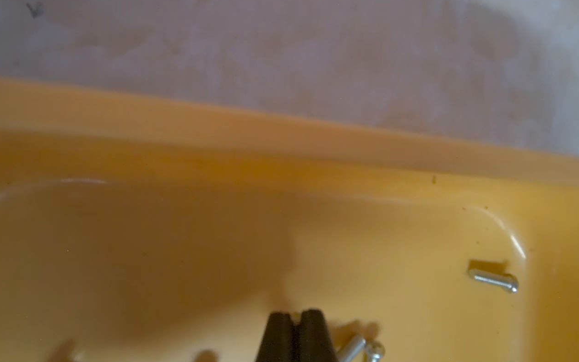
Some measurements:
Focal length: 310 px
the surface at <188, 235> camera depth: 10.2 cm
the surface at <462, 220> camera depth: 13.2 cm
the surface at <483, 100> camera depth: 13.5 cm
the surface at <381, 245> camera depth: 12.3 cm
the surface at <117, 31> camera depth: 9.4 cm
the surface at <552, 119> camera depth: 14.7 cm
